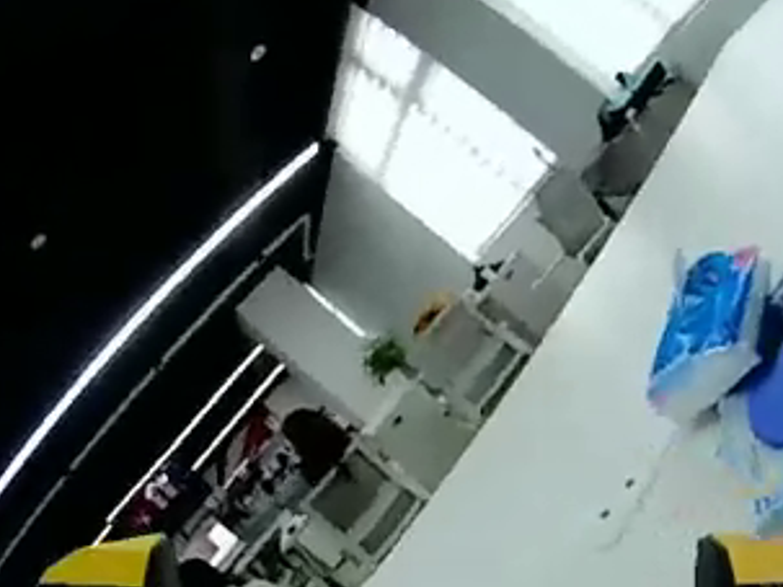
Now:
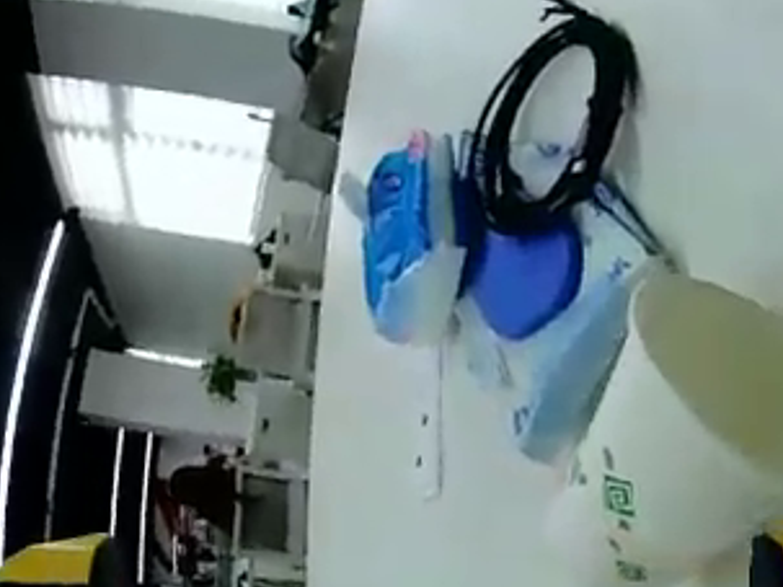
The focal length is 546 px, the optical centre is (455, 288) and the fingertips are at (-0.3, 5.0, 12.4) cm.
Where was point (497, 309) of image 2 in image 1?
[765, 416]
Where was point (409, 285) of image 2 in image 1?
[698, 364]
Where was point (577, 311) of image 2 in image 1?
out of view
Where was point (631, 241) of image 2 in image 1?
out of view
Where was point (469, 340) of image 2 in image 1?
[725, 430]
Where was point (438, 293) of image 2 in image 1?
[714, 382]
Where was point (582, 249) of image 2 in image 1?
out of view
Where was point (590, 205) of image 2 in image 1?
out of view
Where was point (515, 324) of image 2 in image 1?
[778, 434]
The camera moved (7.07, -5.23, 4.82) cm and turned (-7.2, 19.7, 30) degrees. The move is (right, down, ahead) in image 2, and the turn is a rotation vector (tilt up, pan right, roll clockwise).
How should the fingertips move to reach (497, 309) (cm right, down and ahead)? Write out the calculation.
In image 1: (765, 416)
Lens distortion: too large to triangulate
Depth ≈ 31.0 cm
Right of the camera = (x − centre x) × depth / focal length = (497 − 455) × 31.0 / 546 = 2.4 cm
Down from the camera = (y − centre y) × depth / focal length = (309 − 288) × 31.0 / 546 = 1.2 cm
From the fingertips = (right, down, depth) − fingertips = (2.4, 1.2, 31.0) − (-0.3, 5.0, 12.4) = (2.7, -3.8, 18.6) cm
If I closed now, would that point be between the fingertips? no
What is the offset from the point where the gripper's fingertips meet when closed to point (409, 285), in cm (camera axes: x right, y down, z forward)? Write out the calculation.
In image 1: (698, 364)
Lens distortion: too large to triangulate
Depth ≈ 35.8 cm
Right of the camera = (x − centre x) × depth / focal length = (409 − 455) × 35.8 / 546 = -3.0 cm
Down from the camera = (y − centre y) × depth / focal length = (285 − 288) × 35.8 / 546 = -0.2 cm
From the fingertips = (right, down, depth) − fingertips = (-3.0, -0.2, 35.8) − (-0.3, 5.0, 12.4) = (-2.7, -5.2, 23.4) cm
If I closed now, would that point be between the fingertips? no
